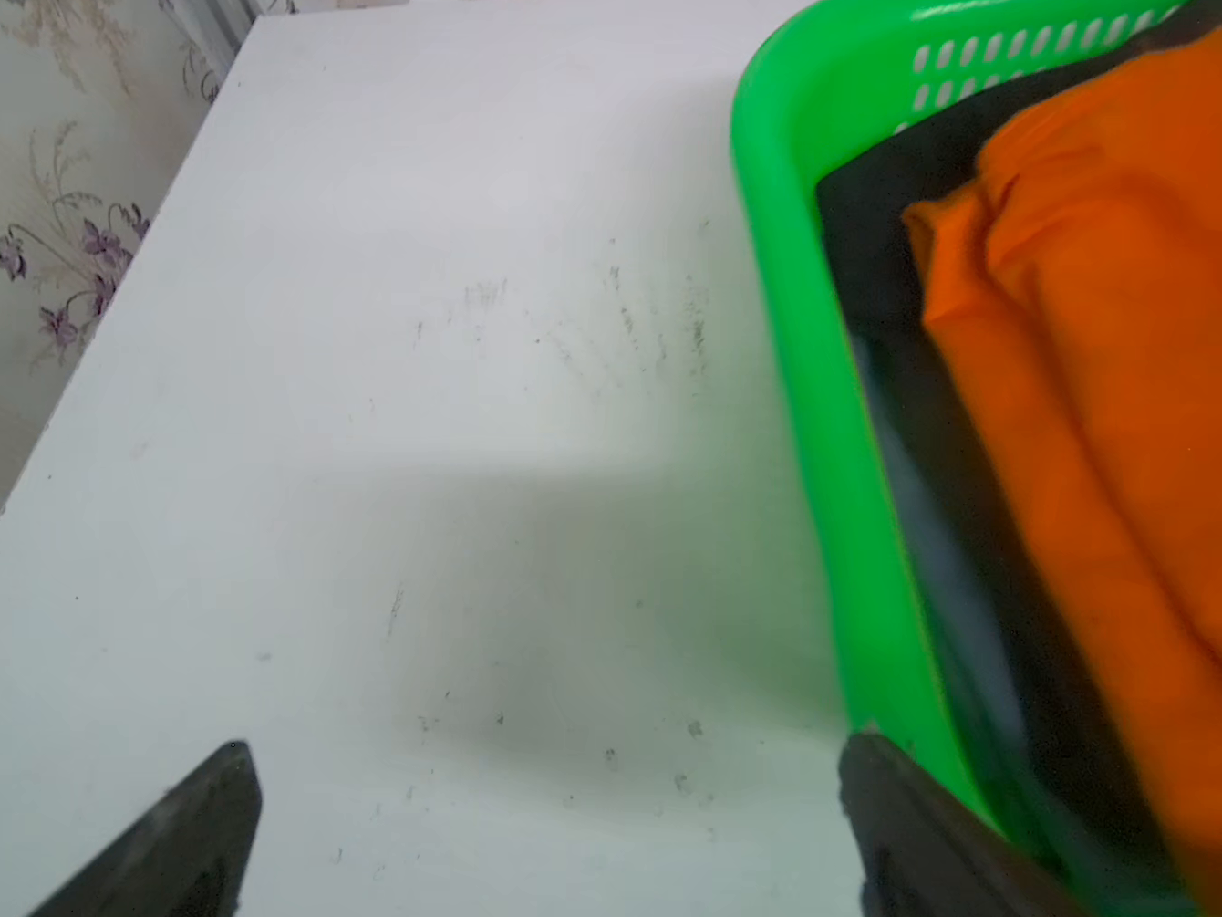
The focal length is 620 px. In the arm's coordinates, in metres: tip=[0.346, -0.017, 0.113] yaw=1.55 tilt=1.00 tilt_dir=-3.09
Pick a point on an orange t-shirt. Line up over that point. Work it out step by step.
Orange t-shirt: at (1183, 256)
Going straight down, the gripper lands at: (591, 782)
Gap right in the picture ≈ 0.163 m
Gap up in the picture ≈ 0.111 m
Picture right, in the arm's axes = (cos(yaw), sin(yaw)) = (cos(1.55), sin(1.55)) = (0.021, 1.000)
Picture up, in the arm's axes = (-sin(yaw), cos(yaw)) = (-1.000, 0.021)
Move = gap right × picture right + gap up × picture up = 0.163 × (0.021, 1.000) + 0.111 × (-1.000, 0.021) = (-0.108, 0.165) m
Goal = tip + move = (0.346, -0.017) + (-0.108, 0.165) = (0.238, 0.148) m
Distance to move = √((-0.108)² + 0.165²) = 0.197 m
Lined up to begin with (within 0.02 m)? 0.197 ≥ 0.02, so no
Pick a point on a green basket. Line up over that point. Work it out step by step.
Green basket: at (897, 47)
Going straight down, the gripper lands at: (591, 782)
Gap right in the picture ≈ 0.105 m
Gap up in the picture ≈ 0.186 m
Picture right, in the arm's axes = (cos(yaw), sin(yaw)) = (cos(1.55), sin(1.55)) = (0.021, 1.000)
Picture up, in the arm's axes = (-sin(yaw), cos(yaw)) = (-1.000, 0.021)
Move = gap right × picture right + gap up × picture up = 0.105 × (0.021, 1.000) + 0.186 × (-1.000, 0.021) = (-0.184, 0.109) m
Goal = tip + move = (0.346, -0.017) + (-0.184, 0.109) = (0.162, 0.092) m
Distance to move = √((-0.184)² + 0.109²) = 0.214 m
Lined up to begin with (within 0.02 m)? 0.214 ≥ 0.02, so no
